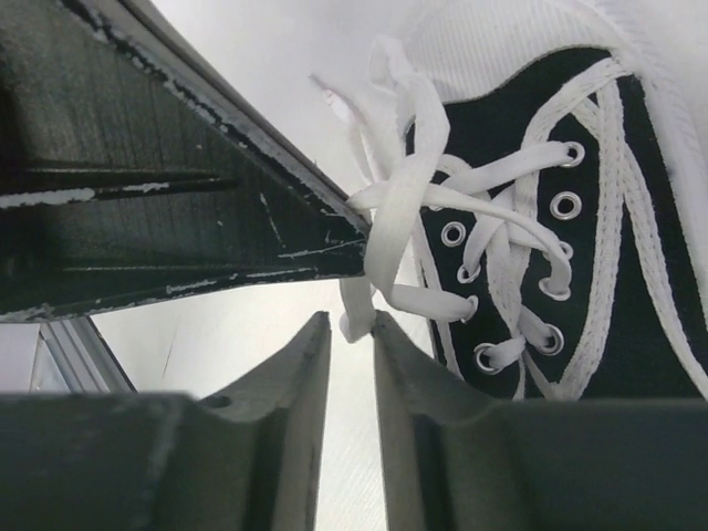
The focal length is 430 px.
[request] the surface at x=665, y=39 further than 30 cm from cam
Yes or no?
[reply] no
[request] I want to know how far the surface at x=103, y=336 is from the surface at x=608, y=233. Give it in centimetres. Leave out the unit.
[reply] 47.7
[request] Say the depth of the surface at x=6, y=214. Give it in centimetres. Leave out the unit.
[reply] 8.0
